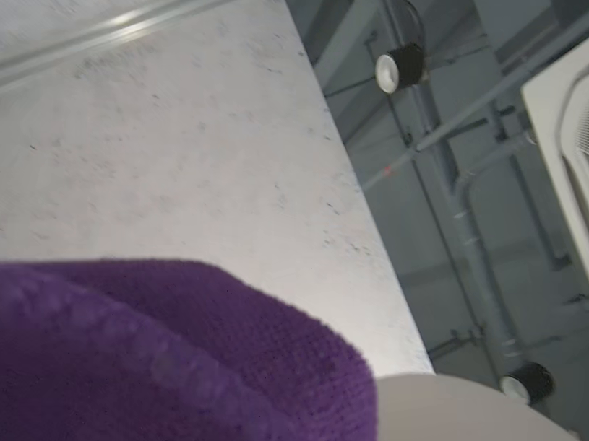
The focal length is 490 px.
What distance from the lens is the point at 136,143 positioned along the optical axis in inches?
29.41

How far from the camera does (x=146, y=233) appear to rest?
2.396ft

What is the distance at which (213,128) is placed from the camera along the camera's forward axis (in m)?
0.784

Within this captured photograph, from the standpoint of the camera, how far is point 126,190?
73.2 cm

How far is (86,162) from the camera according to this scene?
2.369 ft

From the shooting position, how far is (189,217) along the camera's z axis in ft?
2.468

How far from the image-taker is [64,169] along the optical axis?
71.1cm
